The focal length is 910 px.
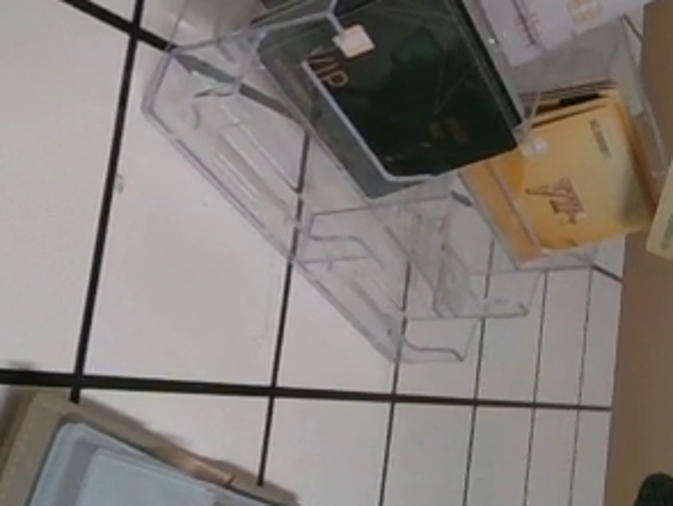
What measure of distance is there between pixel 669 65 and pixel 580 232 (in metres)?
0.51

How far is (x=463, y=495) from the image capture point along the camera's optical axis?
1.626ft

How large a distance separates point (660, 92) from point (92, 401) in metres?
0.70

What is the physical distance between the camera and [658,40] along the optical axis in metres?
0.84

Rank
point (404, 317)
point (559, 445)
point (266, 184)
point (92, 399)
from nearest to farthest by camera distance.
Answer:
point (92, 399) < point (266, 184) < point (404, 317) < point (559, 445)

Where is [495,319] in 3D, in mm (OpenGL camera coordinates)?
(85, -35, -522)

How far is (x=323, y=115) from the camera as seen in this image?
28.6cm

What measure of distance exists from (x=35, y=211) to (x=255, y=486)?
134 millimetres

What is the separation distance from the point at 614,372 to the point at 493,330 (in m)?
0.33

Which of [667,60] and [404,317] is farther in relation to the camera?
[667,60]

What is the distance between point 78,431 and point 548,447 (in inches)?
17.42

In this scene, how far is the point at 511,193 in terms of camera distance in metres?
0.36

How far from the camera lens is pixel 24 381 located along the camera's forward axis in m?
0.23

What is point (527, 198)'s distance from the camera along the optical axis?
362 mm

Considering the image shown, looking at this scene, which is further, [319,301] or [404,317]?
[404,317]

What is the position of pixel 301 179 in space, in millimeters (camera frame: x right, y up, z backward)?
(-14, 27, -333)

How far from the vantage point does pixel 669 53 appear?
0.84 meters

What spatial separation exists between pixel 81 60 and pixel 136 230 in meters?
0.05

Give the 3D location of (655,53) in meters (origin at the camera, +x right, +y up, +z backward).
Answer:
(0.277, 0.177, -0.842)

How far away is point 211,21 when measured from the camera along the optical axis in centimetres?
28.2

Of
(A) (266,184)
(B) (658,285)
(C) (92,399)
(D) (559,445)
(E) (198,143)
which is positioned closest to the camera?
(C) (92,399)

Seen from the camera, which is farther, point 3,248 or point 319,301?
point 319,301

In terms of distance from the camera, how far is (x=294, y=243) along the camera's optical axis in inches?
13.08
